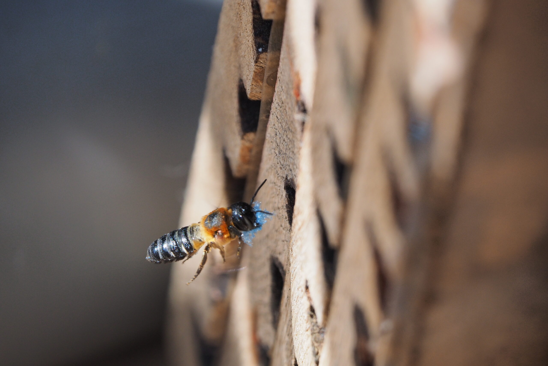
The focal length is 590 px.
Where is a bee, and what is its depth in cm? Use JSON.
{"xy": [211, 233], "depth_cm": 6.9}
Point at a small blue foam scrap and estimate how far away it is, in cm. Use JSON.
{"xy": [259, 221], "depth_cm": 6.1}
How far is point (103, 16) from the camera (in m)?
0.09
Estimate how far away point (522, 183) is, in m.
0.03
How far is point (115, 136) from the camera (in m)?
0.10
